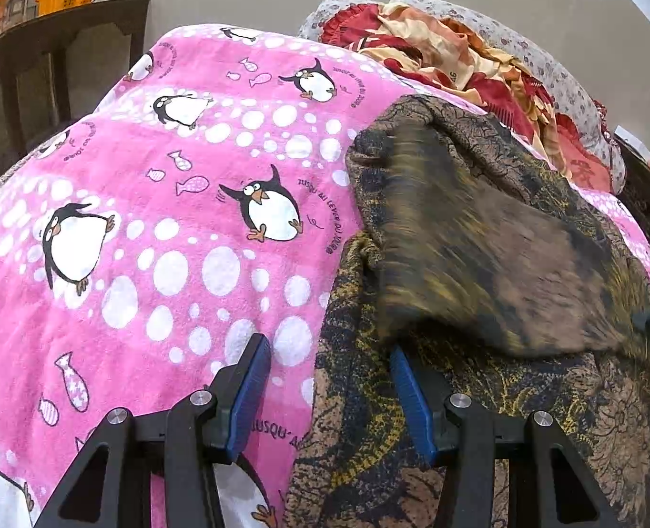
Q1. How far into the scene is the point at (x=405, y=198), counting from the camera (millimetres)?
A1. approx. 141 mm

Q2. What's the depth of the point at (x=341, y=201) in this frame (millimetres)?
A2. approx. 183 mm

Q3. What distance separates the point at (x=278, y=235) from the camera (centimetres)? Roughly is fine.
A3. approx. 15 cm

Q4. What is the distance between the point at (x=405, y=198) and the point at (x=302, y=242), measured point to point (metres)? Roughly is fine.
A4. approx. 0.06 m

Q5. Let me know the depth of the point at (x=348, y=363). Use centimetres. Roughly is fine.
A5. approx. 11 cm

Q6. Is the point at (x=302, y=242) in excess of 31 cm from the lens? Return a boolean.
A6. false

